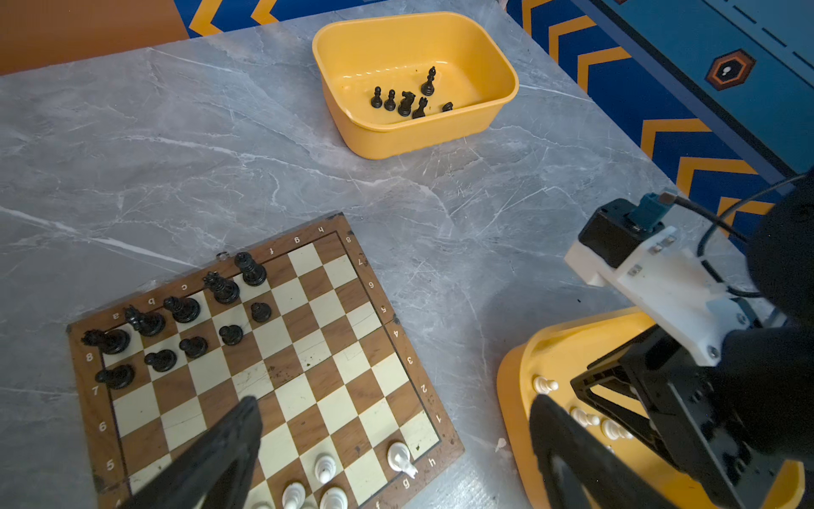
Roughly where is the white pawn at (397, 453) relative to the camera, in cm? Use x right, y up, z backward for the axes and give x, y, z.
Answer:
[0.0, -15.2, -22.6]
